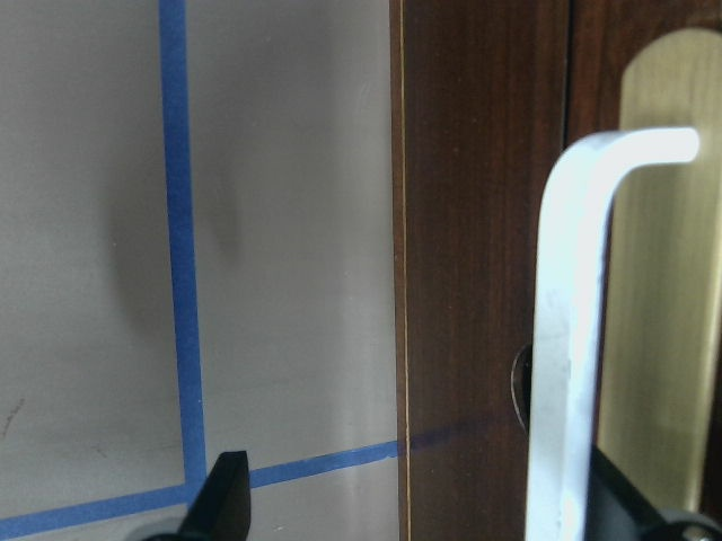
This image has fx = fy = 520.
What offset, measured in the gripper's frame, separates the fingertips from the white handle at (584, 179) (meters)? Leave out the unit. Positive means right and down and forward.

[0.034, -0.082, -0.043]

